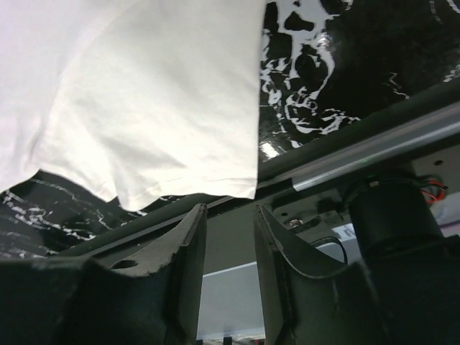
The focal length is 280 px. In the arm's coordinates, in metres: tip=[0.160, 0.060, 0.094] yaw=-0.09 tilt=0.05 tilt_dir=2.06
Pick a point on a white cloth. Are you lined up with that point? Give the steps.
White cloth: pixel (130, 96)
Going straight down, the gripper lands at: (233, 113)
Error right in the image ≈ -0.073 m
Error up in the image ≈ 0.017 m
Image right, in the arm's axes = (cos(yaw), sin(yaw)) = (cos(-0.09), sin(-0.09)) = (0.996, -0.090)
Image up, in the arm's axes = (-sin(yaw), cos(yaw)) = (0.090, 0.996)
Move = error right · image right + error up · image up = -0.073 · (0.996, -0.090) + 0.017 · (0.090, 0.996) = (-0.071, 0.024) m
Goal = tip + move = (0.160, 0.060) + (-0.071, 0.024) = (0.089, 0.084) m
Length of the move = √((-0.071)² + 0.024²) = 0.075 m
Lined up (within 0.02 m)? 0.075 ≥ 0.02, so no
